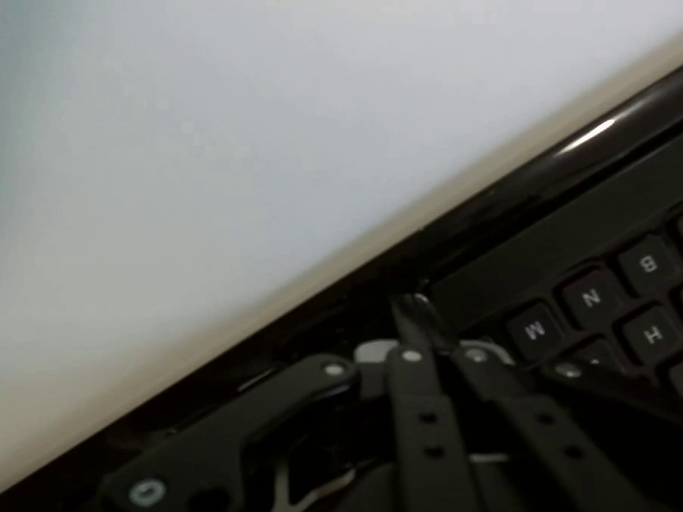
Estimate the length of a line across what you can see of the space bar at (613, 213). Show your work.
Real span ~ 1.6 cm
Edge pixels: (597, 186), (626, 234)
Span in pixels = sqrt((626 - 597)**2 + (234 - 186)**2) = 56 px
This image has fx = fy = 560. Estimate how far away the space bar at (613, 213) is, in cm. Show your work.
Depth = focal length * real span / span in pixels = 560 * 1.6 / 56 = 16.0 cm
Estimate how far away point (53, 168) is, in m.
0.174
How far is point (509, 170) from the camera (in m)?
0.173
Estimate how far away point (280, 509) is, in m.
0.107
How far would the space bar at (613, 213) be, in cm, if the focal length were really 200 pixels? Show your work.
Depth = focal length * real span / span in pixels = 200 * 1.6 / 56 = 5.7 cm
